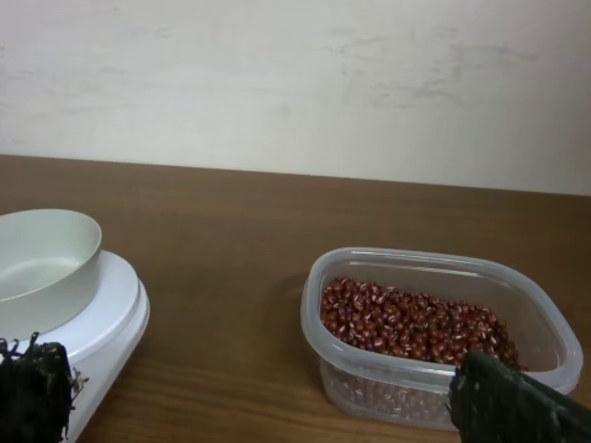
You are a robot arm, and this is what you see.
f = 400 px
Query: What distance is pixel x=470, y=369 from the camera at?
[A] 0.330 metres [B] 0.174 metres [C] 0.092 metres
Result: [C]
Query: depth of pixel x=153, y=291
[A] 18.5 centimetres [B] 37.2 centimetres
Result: [B]
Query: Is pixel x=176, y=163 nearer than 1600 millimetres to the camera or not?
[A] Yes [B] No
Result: [A]
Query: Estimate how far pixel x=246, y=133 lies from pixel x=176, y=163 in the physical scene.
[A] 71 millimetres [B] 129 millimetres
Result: [B]
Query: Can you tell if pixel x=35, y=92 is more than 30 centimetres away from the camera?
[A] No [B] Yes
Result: [B]
